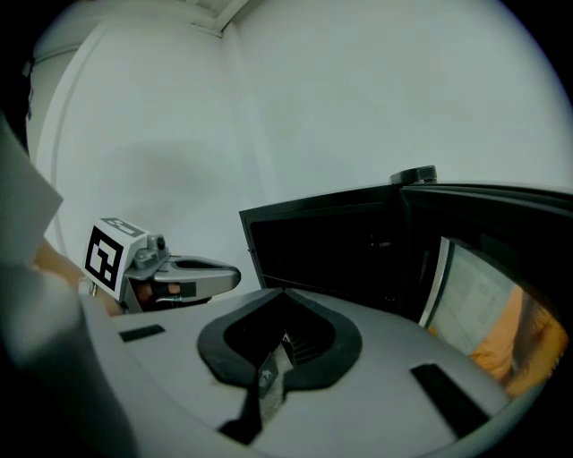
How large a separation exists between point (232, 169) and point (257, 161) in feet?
0.530

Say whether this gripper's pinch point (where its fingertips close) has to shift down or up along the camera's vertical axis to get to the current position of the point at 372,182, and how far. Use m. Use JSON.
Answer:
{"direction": "up", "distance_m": 0.209}

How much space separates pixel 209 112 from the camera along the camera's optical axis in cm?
56.5

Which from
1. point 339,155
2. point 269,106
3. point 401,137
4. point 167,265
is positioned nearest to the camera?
point 167,265

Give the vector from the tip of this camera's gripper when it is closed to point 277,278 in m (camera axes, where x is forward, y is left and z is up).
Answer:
(0.221, 0.015, -0.082)

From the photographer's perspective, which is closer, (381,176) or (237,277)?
(237,277)

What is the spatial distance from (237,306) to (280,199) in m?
0.658

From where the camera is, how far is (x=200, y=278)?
13.1 cm

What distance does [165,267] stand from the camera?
13.1cm

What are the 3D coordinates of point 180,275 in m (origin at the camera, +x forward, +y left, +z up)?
(0.122, 0.117, -0.056)

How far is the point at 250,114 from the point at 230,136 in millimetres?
173

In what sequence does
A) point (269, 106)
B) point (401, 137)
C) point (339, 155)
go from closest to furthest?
point (401, 137)
point (339, 155)
point (269, 106)

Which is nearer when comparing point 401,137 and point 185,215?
point 401,137

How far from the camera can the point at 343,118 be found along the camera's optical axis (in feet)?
1.332

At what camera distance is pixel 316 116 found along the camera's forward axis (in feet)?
1.507

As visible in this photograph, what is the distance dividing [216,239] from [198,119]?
2.121 ft

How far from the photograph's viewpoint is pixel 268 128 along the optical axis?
1.995 ft

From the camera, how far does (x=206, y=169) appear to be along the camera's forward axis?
586 mm

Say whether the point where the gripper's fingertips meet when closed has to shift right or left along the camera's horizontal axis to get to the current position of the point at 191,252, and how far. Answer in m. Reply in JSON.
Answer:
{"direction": "left", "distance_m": 0.423}

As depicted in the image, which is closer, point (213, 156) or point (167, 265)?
point (167, 265)

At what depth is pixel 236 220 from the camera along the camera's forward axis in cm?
71.2

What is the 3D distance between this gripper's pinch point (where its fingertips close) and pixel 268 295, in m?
0.015

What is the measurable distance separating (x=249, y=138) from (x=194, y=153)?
29.1 cm

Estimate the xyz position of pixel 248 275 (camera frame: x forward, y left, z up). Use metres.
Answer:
(0.745, 0.224, -0.291)

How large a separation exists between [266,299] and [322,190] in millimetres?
534

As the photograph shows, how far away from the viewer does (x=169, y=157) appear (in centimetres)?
44.9

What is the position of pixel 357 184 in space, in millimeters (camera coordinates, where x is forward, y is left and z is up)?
(462, -266, 152)
